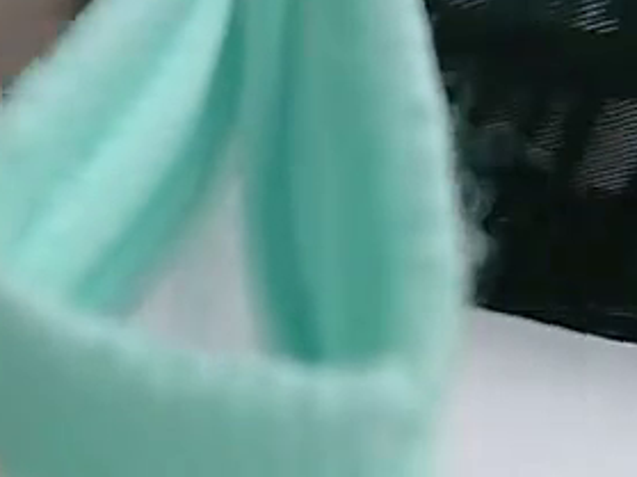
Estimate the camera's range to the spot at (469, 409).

47.3 centimetres

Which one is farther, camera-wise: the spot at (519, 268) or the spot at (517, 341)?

the spot at (519, 268)

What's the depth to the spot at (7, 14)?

106.0 centimetres

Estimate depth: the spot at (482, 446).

45.3 centimetres

